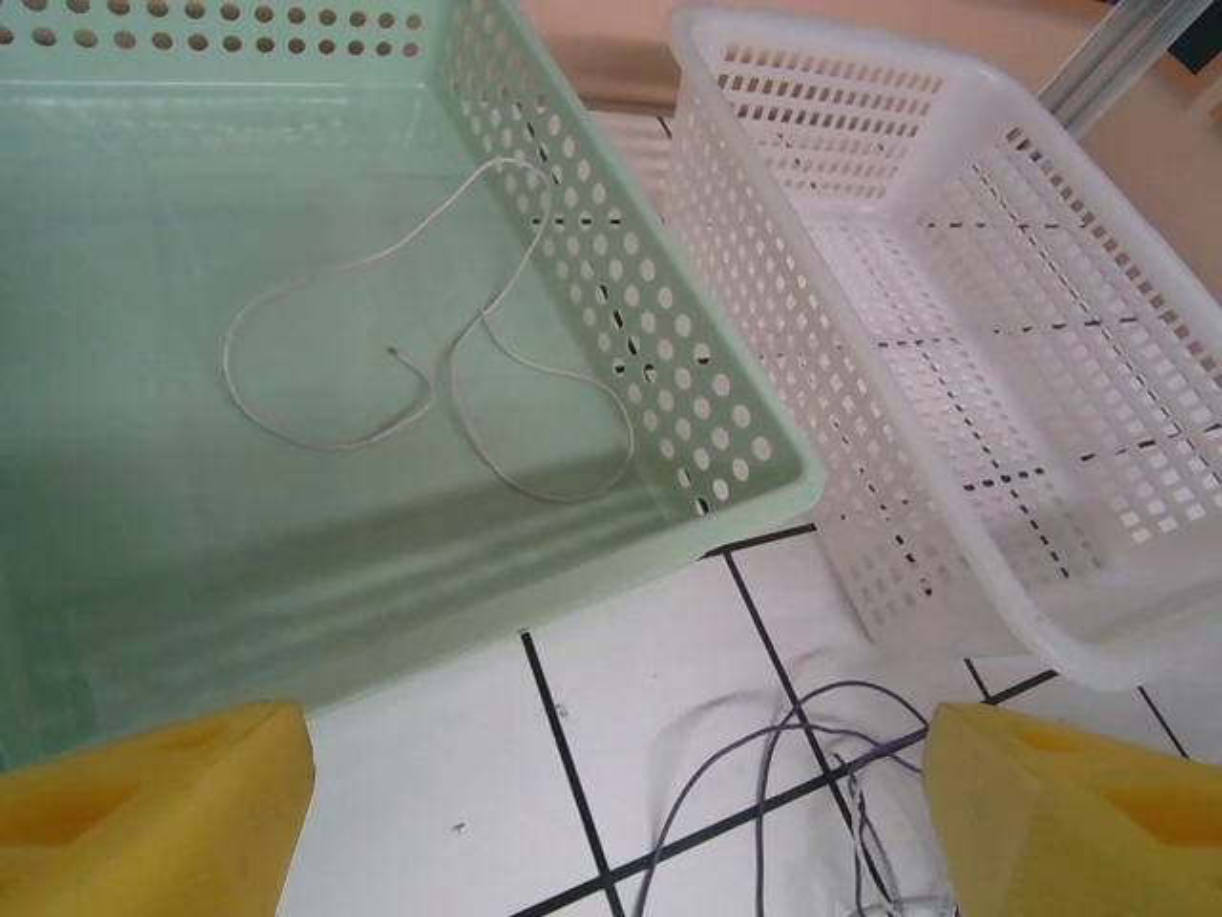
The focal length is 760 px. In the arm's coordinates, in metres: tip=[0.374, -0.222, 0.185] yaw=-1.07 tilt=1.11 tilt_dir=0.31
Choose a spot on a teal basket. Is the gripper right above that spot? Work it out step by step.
Teal basket: pixel (201, 153)
Going straight down, the gripper lands at: (407, 887)
Offset right in the image ≈ -0.141 m
Offset up in the image ≈ 0.287 m
Image right, in the arm's axes = (cos(yaw), sin(yaw)) = (cos(-1.07), sin(-1.07)) = (0.480, -0.877)
Image up, in the arm's axes = (-sin(yaw), cos(yaw)) = (0.877, 0.480)
Move = offset right × image right + offset up × image up = -0.141 × (0.480, -0.877) + 0.287 × (0.877, 0.480) = (0.184, 0.261) m
Goal = tip + move = (0.374, -0.222) + (0.184, 0.261) = (0.558, 0.039) m
Distance to move = √(0.184² + 0.261²) = 0.319 m
Lined up (within 0.02 m)? 0.319 ≥ 0.02, so no
